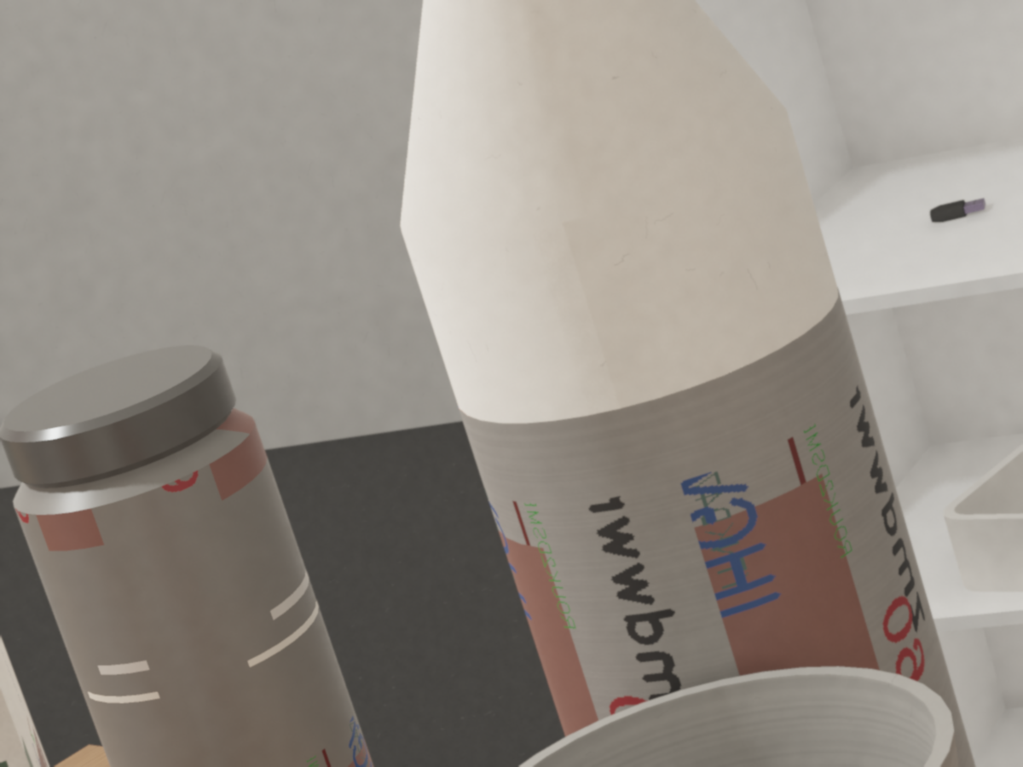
Checking point 784,383 against the jar at 176,569, the farther from the camera turns out to be the jar at 176,569.
From the viewpoint of this photo, point 823,633 is 57.8 centimetres away.
Measured point to point, point 109,29 and the jar at 176,569 are 269.8 centimetres apart.
Point 109,29 sits 338.9 centimetres from the camera.
